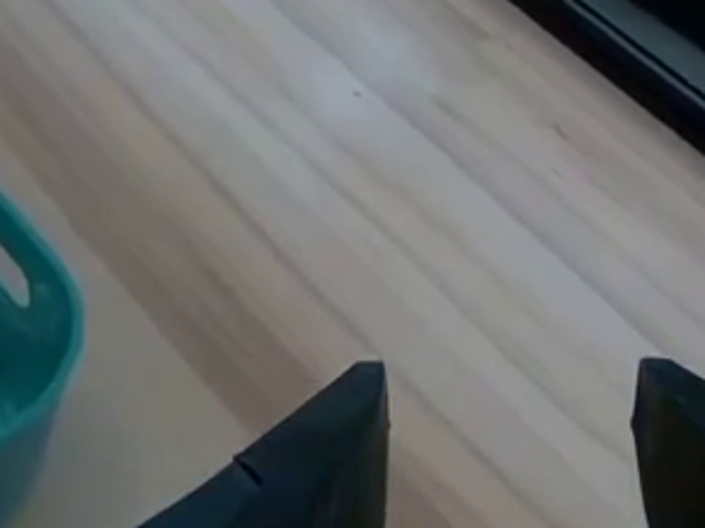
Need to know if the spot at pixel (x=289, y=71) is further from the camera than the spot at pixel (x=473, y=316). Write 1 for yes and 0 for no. 1
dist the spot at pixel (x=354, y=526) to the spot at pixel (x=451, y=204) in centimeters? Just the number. 23.9
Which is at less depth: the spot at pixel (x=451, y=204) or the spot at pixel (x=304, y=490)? spot at pixel (x=304, y=490)
